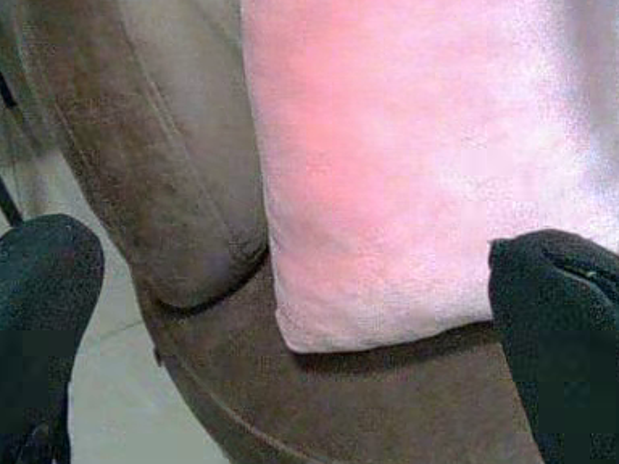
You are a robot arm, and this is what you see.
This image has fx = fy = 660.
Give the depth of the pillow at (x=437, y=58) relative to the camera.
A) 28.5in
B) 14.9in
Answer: B)
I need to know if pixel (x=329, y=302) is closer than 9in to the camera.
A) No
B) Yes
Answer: A)
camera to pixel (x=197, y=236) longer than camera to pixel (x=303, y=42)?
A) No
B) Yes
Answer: B)
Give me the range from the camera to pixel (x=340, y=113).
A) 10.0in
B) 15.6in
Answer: B)
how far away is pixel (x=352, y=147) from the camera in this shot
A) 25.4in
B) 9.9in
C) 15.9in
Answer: C)
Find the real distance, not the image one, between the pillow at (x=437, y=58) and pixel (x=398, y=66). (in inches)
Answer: 0.9in.
